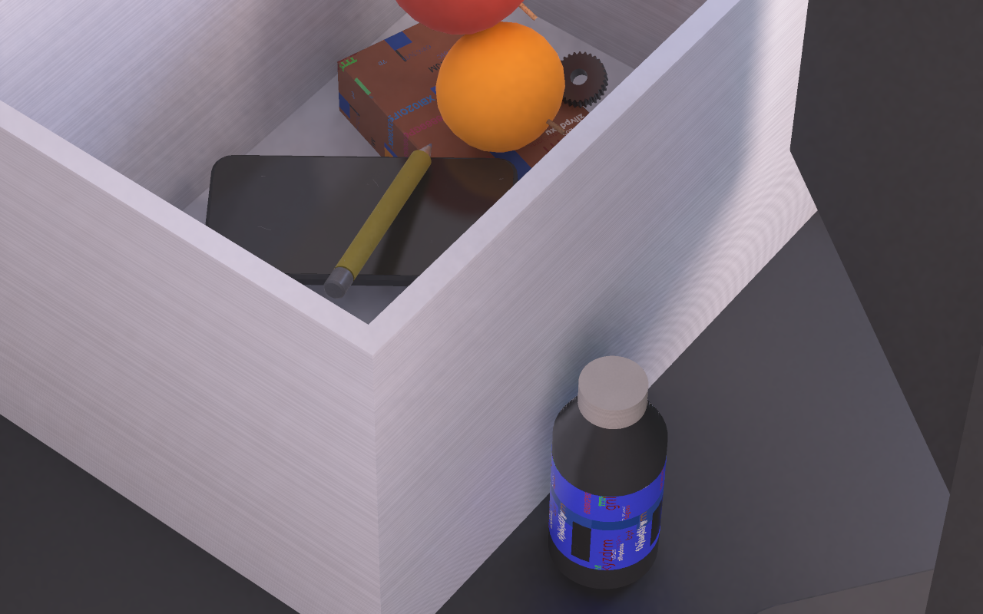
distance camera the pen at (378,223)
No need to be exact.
1.4 meters.
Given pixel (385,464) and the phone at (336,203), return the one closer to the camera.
The nearer one is pixel (385,464).
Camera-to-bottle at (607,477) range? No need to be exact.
I'd estimate 1.3 meters.
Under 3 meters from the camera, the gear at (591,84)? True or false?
True.
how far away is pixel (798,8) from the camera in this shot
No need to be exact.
Close to 1.4 meters.
